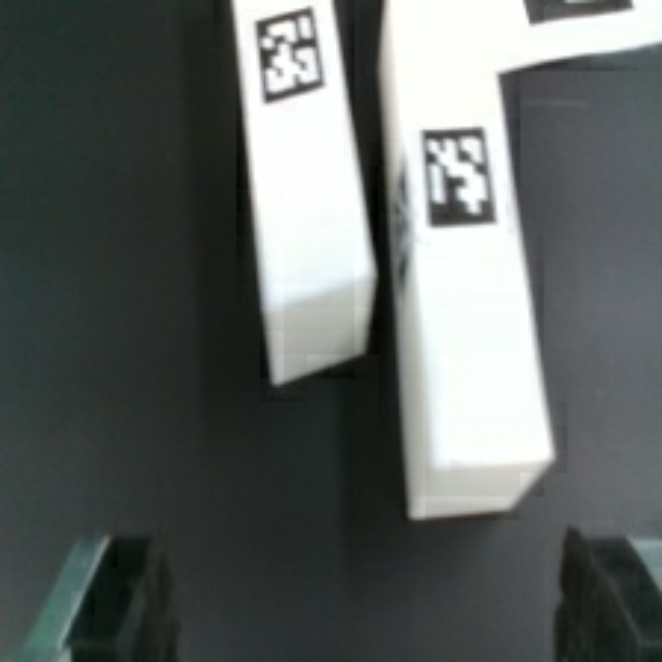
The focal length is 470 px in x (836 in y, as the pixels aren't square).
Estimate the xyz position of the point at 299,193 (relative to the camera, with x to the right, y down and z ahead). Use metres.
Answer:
(-0.010, -0.021, 0.134)

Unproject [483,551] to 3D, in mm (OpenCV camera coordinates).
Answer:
(44, 38, 140)

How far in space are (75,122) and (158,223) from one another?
0.043 m

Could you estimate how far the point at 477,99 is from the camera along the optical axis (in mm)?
146

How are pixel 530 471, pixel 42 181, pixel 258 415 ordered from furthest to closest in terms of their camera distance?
pixel 42 181 → pixel 258 415 → pixel 530 471

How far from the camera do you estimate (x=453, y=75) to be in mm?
148

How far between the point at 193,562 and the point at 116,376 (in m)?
0.044

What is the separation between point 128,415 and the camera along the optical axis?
0.148 metres

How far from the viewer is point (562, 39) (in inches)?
7.49

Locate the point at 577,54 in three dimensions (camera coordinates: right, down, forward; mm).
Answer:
(98, -62, 189)

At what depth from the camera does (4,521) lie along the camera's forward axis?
0.455 ft

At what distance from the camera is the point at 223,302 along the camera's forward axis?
6.25 inches

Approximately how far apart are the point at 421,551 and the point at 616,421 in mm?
69

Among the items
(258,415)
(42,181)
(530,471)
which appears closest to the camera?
(530,471)

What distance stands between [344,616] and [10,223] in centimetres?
13.8

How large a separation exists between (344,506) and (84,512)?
78 millimetres

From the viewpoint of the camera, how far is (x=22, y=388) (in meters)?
0.149

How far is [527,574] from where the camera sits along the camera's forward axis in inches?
5.44

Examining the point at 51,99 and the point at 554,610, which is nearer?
the point at 554,610

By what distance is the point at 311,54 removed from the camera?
14.8 centimetres

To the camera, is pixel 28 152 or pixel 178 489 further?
pixel 28 152

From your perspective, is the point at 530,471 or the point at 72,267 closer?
the point at 530,471

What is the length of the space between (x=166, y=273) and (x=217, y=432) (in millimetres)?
38
